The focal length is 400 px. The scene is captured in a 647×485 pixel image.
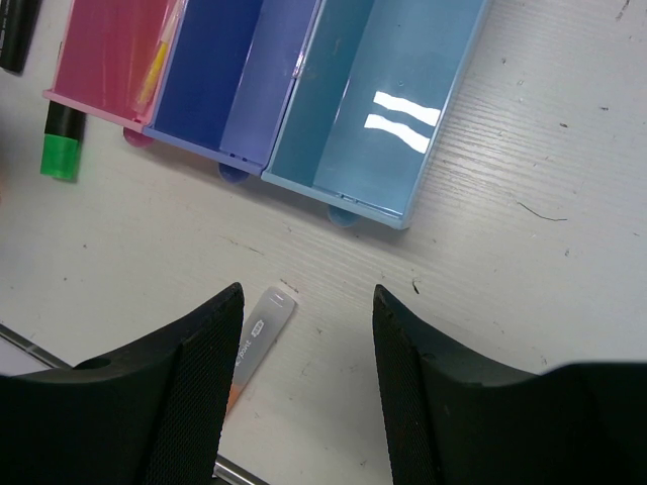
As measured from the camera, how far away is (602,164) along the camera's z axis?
0.729 ft

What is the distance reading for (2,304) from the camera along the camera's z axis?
1.138ft

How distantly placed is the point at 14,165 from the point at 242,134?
216 millimetres

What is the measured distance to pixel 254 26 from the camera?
0.874 feet

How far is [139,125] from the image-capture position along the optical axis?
212mm

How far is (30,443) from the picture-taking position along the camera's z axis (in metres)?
0.046

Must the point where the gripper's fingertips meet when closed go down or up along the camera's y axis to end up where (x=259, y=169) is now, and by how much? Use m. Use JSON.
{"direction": "up", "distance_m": 0.056}

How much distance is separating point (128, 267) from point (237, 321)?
8.40 inches

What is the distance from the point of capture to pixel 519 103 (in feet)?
0.760

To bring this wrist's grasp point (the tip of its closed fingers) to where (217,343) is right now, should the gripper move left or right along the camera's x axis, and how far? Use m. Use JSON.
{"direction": "left", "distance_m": 0.024}

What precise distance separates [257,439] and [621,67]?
1.080ft

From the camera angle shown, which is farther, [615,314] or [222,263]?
[222,263]

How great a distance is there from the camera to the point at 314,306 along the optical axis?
0.887 ft

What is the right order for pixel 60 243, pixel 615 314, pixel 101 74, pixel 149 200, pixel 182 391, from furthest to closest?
1. pixel 60 243
2. pixel 149 200
3. pixel 101 74
4. pixel 615 314
5. pixel 182 391

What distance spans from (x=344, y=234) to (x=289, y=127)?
87 millimetres

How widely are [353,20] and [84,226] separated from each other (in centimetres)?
25.7

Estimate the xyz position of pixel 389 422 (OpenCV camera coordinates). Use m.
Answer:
(0.018, 0.049, 0.110)

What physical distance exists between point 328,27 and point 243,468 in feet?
0.977

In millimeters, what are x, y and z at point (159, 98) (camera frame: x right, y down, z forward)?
(-90, -82, 214)

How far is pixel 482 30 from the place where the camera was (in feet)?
0.763

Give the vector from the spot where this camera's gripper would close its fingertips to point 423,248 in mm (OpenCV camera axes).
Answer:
(69, -17, 100)

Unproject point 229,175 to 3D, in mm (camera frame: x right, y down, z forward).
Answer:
(-56, -44, 238)

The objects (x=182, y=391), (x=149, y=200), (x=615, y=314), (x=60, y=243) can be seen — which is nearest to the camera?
(x=182, y=391)

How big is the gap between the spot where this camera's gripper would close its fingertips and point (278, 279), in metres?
0.129

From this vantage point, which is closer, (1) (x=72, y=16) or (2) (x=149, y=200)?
(1) (x=72, y=16)

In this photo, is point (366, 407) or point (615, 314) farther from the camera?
point (366, 407)

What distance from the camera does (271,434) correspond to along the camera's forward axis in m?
0.285
